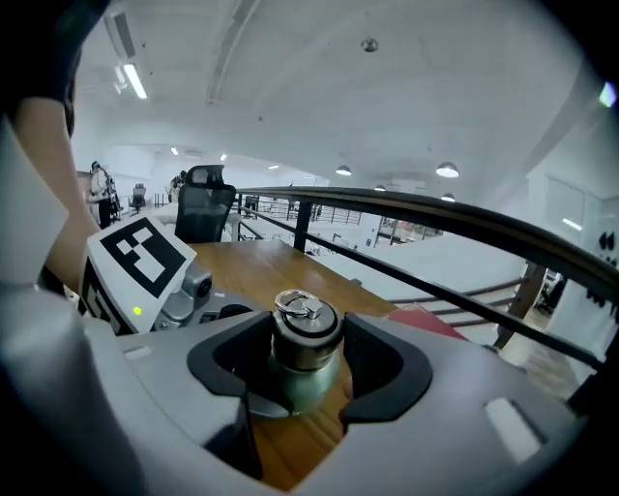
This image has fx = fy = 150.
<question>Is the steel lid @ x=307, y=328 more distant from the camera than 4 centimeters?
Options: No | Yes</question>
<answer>Yes</answer>
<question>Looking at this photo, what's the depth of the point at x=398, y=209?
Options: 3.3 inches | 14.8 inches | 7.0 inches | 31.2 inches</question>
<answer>14.8 inches</answer>
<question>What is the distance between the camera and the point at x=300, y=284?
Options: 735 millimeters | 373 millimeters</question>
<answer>373 millimeters</answer>
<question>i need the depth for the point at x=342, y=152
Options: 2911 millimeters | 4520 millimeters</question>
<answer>4520 millimeters</answer>
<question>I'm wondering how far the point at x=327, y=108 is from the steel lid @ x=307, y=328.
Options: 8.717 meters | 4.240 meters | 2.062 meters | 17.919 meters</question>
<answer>4.240 meters</answer>
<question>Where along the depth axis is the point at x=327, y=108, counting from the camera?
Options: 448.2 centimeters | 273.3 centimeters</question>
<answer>273.3 centimeters</answer>
